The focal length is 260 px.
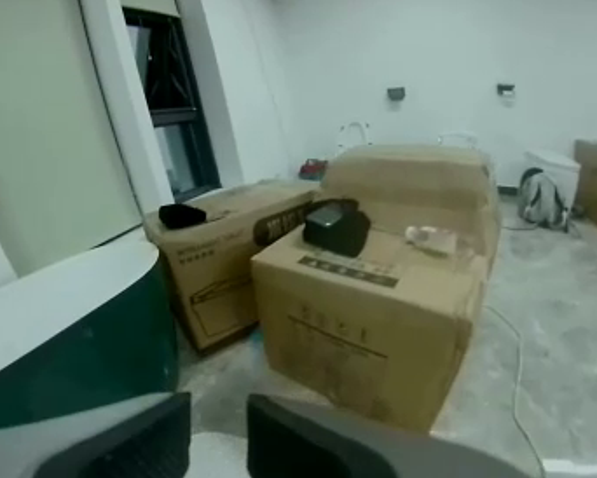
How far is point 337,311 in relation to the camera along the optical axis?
0.60 meters

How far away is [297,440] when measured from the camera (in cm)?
6.7

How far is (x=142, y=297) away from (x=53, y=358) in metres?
0.26

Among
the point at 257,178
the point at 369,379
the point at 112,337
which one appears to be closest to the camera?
the point at 112,337

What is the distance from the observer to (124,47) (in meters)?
1.00

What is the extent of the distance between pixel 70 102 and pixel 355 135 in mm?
2459

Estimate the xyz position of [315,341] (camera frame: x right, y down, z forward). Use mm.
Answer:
(53, 271, 687)

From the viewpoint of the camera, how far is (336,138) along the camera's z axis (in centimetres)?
308.0

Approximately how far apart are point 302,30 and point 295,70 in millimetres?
465

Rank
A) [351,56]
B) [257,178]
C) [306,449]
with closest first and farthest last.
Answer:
1. [306,449]
2. [257,178]
3. [351,56]

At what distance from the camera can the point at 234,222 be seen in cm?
85.3

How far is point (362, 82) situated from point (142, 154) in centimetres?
250.2

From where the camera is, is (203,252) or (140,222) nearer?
(203,252)

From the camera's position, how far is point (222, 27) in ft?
5.70

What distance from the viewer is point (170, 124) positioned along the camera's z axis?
5.707 ft

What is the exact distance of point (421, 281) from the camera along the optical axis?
0.57 meters

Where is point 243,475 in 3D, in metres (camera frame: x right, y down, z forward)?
(-0.107, 0.629, 0.532)

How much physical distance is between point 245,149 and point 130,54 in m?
1.09

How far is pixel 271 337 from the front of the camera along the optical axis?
81.4 cm

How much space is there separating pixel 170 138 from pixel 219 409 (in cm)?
190.7

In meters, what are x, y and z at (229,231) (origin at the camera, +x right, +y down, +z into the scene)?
(-0.224, -0.028, 0.847)

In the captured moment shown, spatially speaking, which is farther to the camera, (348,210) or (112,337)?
(348,210)

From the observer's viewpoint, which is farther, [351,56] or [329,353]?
[351,56]
